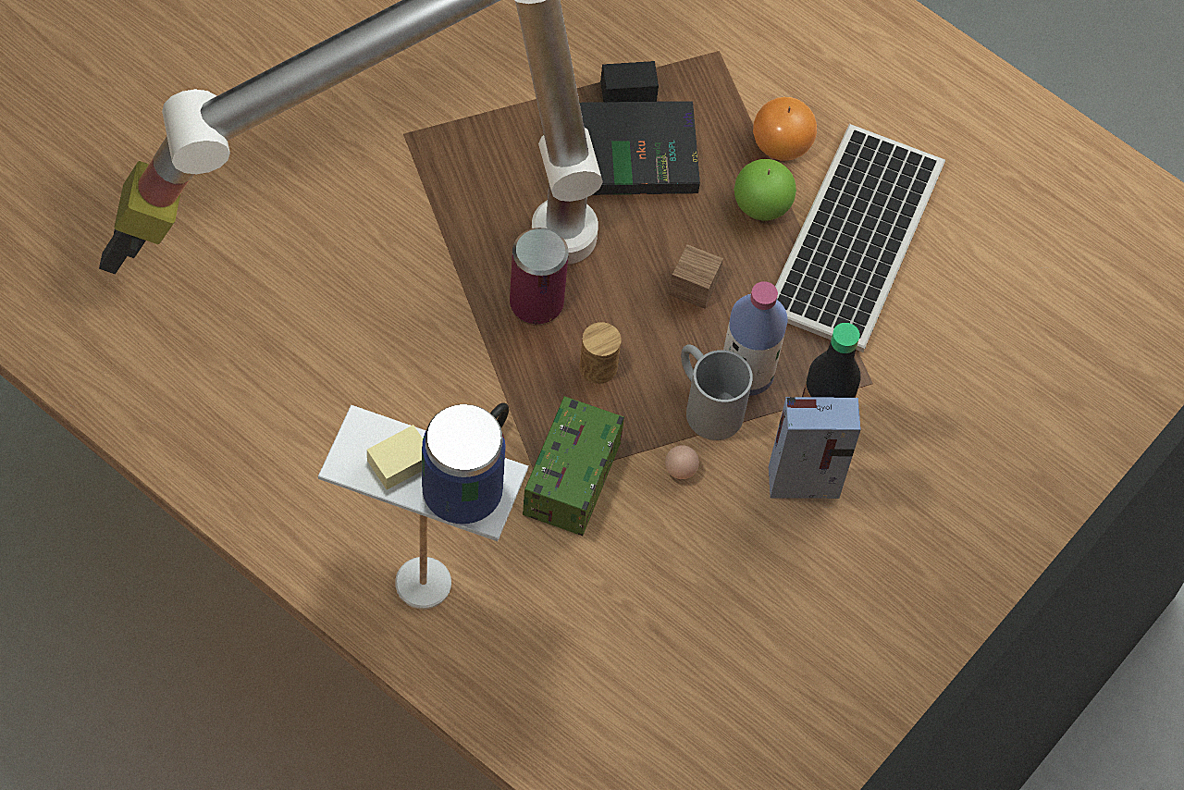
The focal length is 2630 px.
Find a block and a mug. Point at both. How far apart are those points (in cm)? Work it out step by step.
Block: at (397, 457), depth: about 273.9 cm
Mug: at (716, 391), depth: about 314.9 cm
Difference in the image plane: about 35.8 cm
Depth difference = 314.9 - 273.9 = 41.0 cm
Total distance = sqrt(difference in the image plane^2 + depth difference^2) = sqrt(35.8^2 + 41.0^2) = 54.4 cm
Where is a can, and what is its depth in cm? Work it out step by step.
Position in the image: (538, 276)
Opposite edges: (511, 273), (566, 278)
Span in the image = sqrt((566 - 511)^2 + (278 - 273)^2) = 55 px
True span: about 6.4 cm
Distance = focal length * true span / span in the image = 2630 * 6.4 / 55 = 306.0 cm
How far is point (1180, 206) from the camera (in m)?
3.322
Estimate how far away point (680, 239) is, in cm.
325.4
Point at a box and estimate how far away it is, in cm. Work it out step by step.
Position in the image: (629, 81)
Opposite edges: (600, 81), (657, 81)
Span in the image = 657 - 600 = 57 px
True span: about 7.1 cm
Distance = focal length * true span / span in the image = 2630 * 7.1 / 57 = 327.6 cm
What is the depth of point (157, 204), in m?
2.909
